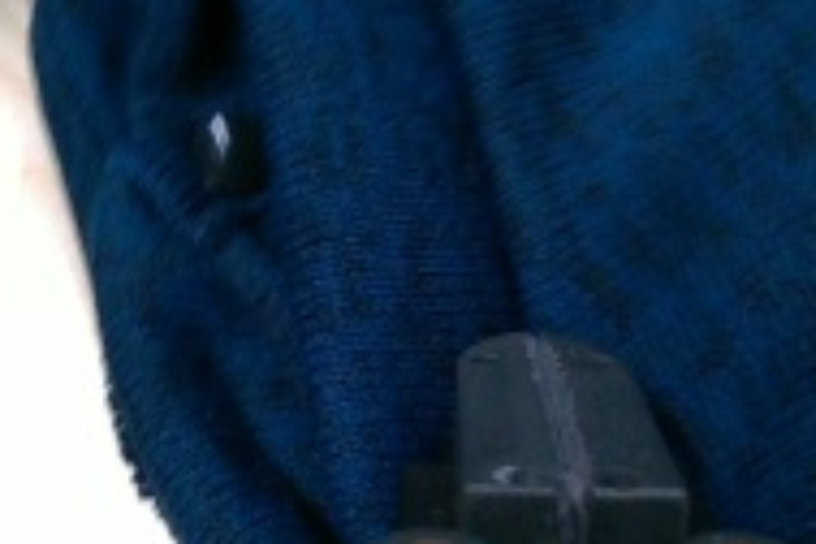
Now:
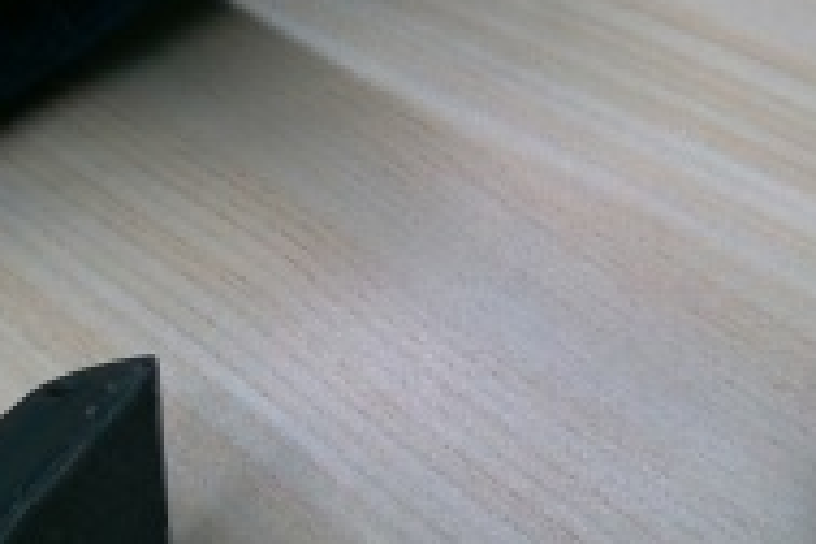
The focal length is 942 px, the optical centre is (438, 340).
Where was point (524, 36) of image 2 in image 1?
out of view
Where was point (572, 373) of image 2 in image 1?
out of view
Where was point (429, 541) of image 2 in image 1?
out of view
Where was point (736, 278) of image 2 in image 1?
out of view
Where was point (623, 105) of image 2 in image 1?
out of view
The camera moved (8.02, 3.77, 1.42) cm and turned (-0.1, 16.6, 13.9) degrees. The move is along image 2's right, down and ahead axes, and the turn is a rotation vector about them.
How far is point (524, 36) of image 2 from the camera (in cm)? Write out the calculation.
In image 1: out of view, so can't triangulate
Estimated depth ≈ 14.3 cm
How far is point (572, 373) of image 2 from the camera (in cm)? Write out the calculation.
In image 1: out of view, so can't triangulate
Estimated depth ≈ 11.7 cm
